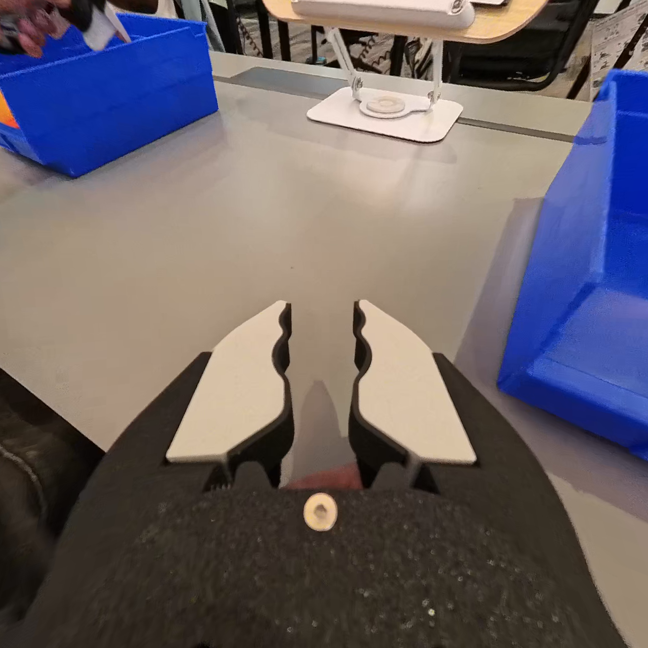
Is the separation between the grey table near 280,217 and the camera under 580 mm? Yes.
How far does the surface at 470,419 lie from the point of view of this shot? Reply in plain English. The distance between the lens and the surface at 470,419 is 71 mm.
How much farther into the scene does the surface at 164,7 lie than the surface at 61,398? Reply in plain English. Depth-wise, the surface at 164,7 exceeds the surface at 61,398 by 806 mm.
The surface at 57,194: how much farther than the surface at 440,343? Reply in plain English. The distance from the camera to the surface at 57,194 exceeds that to the surface at 440,343 by 126 mm.
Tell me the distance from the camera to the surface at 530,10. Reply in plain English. The depth of the surface at 530,10 is 258 mm.
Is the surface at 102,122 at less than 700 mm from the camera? Yes.
